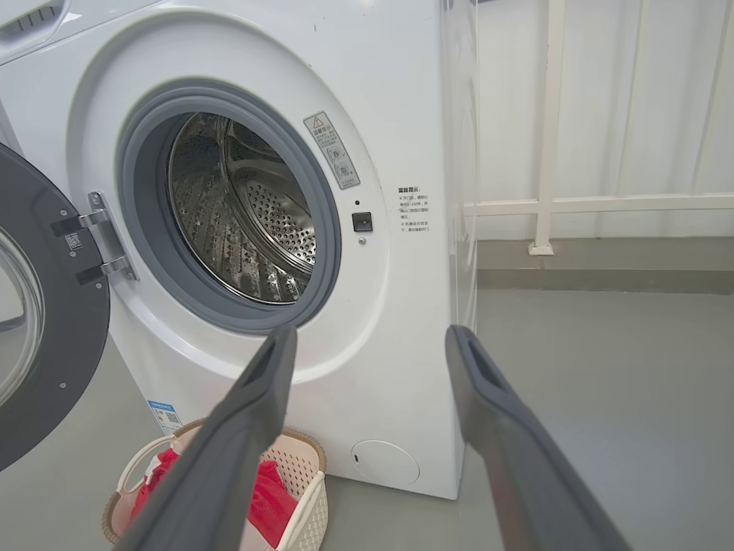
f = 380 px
Prompt: In terms of distance to the camera, which is greater: point (28, 153) or point (339, 89)?
Response: point (28, 153)

Prompt: Checking: how far is point (544, 51) from my camera right now, in cm? Roughly is fine. Leave out the unit.
Response: 93

Prompt: Point (121, 23) nearer to the lens than point (144, 129)?
Response: Yes.

Prompt: the depth at point (379, 183), in cm? Roughly is fine. Leave out the unit.
Response: 38

Prompt: Between point (144, 129) and point (339, 89), what's the distance, in cm? Roughly is fine. Leave out the unit.
Response: 26

